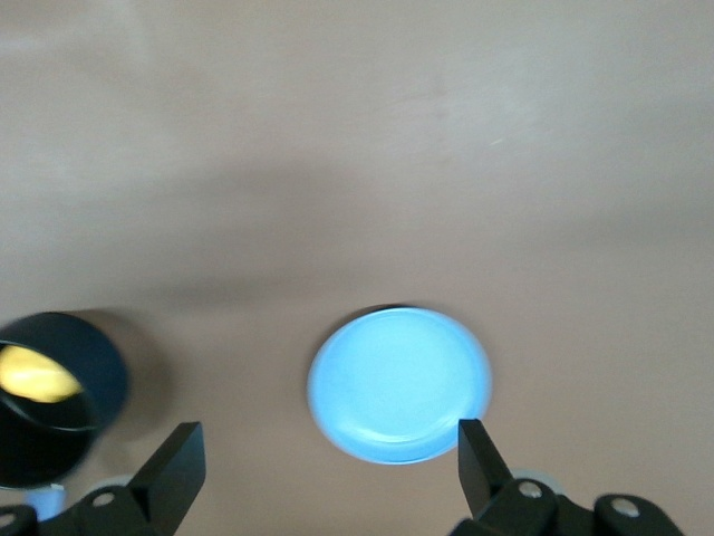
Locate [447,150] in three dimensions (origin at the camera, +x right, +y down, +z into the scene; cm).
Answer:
(9.0, -12.2, 43.9)

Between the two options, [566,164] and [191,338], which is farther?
[191,338]

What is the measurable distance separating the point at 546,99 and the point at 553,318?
0.771ft

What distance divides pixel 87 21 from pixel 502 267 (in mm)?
479

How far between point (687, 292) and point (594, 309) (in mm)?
106

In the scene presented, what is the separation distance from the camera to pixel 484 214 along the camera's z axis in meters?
0.46

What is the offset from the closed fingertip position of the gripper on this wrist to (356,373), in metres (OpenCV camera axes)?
(0.007, 0.058, 0.327)

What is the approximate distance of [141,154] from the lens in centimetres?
43.7

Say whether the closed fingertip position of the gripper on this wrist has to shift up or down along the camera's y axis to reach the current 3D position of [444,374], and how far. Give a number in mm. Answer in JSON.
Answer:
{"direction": "down", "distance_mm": 60}

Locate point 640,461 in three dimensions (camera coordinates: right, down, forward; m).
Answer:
(0.355, 0.242, 0.540)

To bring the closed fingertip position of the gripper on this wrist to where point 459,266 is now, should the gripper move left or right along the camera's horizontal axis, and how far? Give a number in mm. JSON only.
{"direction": "right", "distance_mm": 119}

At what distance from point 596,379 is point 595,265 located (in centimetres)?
14.1

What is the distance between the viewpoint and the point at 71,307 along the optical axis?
0.48 metres

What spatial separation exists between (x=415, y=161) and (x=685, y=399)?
17.16 inches

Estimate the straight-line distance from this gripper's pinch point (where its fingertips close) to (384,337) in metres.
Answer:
0.32

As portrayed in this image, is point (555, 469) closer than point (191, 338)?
No

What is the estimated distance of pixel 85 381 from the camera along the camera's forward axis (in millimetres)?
419

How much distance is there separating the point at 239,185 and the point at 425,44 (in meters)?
0.23

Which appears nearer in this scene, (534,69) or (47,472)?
(534,69)

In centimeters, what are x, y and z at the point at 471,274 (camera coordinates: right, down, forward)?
(12.2, 0.5, 47.3)

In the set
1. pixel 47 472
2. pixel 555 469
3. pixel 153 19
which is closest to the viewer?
pixel 153 19

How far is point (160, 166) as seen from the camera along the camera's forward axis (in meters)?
0.44

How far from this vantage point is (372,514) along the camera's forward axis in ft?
1.83

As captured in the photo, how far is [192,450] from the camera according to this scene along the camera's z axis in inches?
5.46

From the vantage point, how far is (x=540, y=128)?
1.423 ft

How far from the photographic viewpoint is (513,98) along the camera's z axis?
42.6 centimetres

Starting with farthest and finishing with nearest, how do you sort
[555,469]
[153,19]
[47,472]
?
[555,469] > [47,472] > [153,19]
